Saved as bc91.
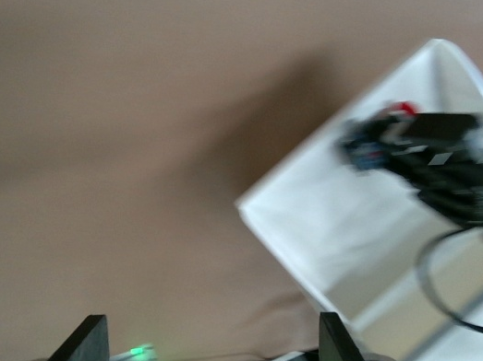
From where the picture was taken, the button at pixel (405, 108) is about 15.0 inches away.
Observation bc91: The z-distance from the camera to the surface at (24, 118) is 14.7 inches.
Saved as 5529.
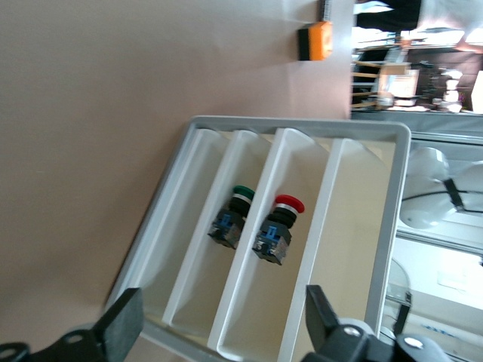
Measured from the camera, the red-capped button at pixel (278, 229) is 12.9 inches away.
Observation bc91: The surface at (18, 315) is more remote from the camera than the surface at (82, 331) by 14.4 inches.
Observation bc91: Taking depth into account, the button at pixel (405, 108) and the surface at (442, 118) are 2.3 inches apart.
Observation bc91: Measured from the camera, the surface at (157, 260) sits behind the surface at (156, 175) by 3.0 inches.
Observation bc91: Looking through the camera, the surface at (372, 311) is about 16.9 inches away.
